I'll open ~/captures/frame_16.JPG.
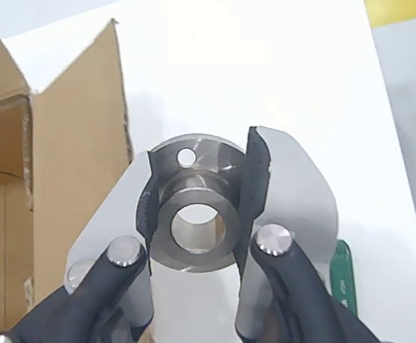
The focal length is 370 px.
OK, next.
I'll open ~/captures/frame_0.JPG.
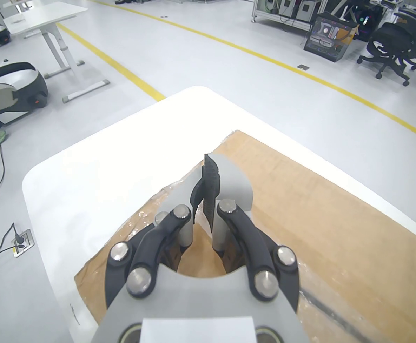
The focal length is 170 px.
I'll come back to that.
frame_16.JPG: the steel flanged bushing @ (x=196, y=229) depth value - 14 centimetres
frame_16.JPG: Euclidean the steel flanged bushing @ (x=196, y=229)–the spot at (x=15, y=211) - 41 centimetres
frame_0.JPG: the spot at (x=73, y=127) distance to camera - 131 centimetres
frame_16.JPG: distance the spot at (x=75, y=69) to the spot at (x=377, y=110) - 28 centimetres
